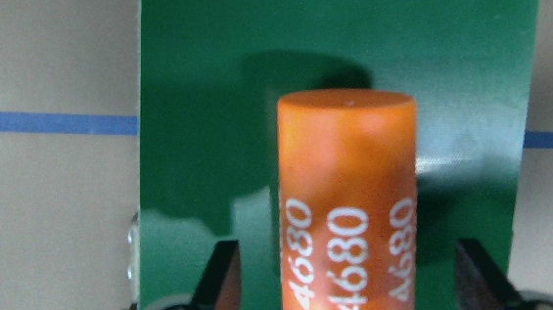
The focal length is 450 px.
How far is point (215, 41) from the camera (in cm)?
16.2
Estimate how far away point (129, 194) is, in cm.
23.8
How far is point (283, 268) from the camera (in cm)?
15.1
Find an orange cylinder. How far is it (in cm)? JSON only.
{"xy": [346, 141], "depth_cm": 13.2}
